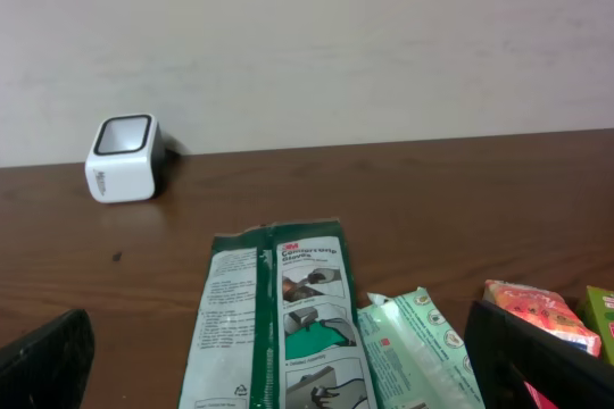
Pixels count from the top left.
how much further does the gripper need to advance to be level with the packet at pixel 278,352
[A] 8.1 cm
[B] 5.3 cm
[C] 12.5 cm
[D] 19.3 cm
C
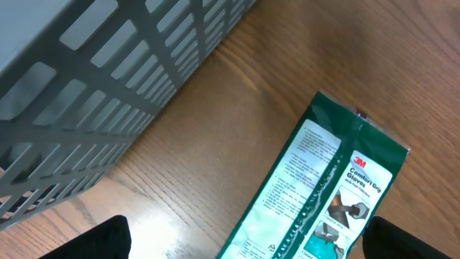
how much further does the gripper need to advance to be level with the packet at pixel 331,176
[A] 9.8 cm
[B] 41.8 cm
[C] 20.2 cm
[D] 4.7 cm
C
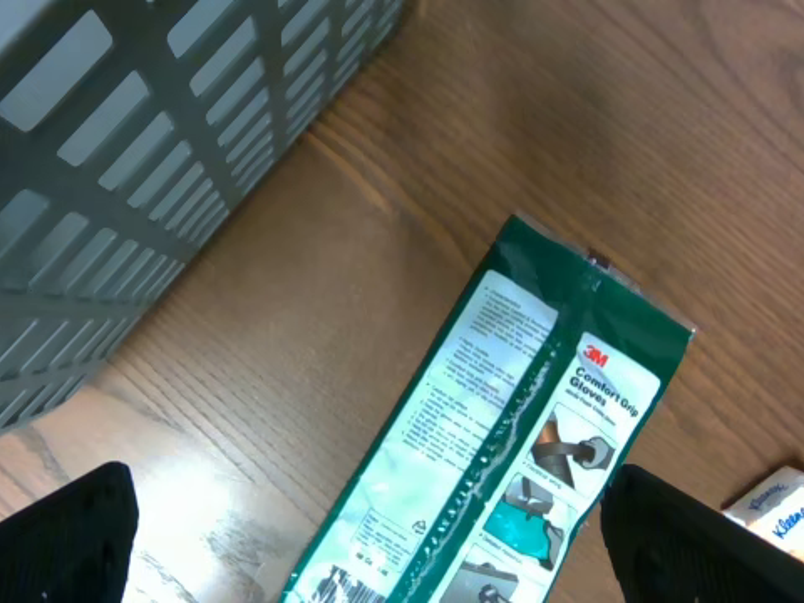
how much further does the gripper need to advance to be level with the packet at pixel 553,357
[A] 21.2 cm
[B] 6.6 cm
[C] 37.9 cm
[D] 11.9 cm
A
